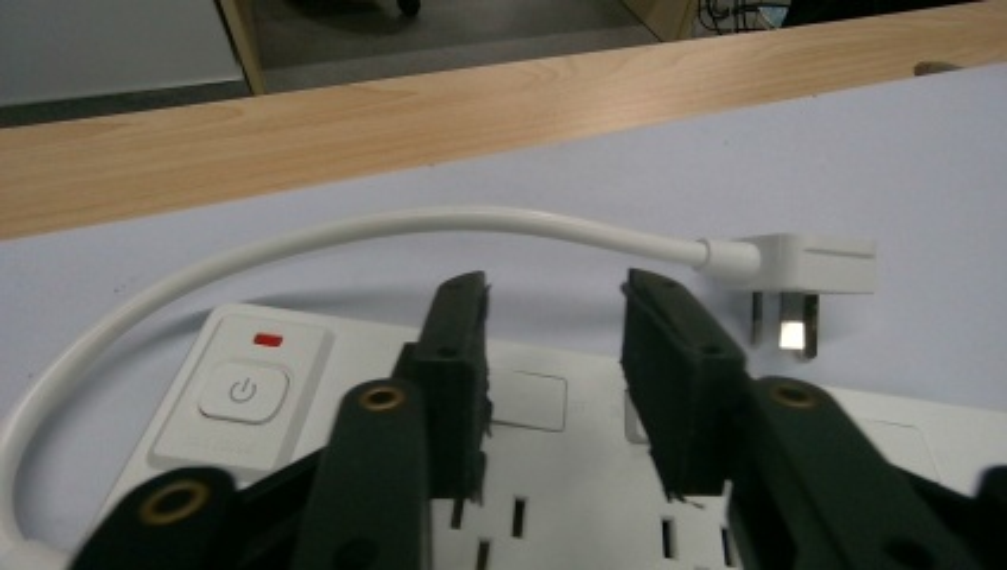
Input: Along the camera axes (x right, y down, z forward), how far is the plug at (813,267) from the camera in each direction? Give signed values in centimeters.
Output: (8.7, -0.5, 14.5)
Input: Measured from the camera, what are the coordinates of the switch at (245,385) along x right, y down, z forward? Please use centimeters.
Output: (-5.9, 2.3, 11.7)
Input: Taking the camera as the origin, where is the white power strip? Express it as x, y, z in centimeters along x right, y down, z forward.
Output: (1.5, 4.8, 10.9)
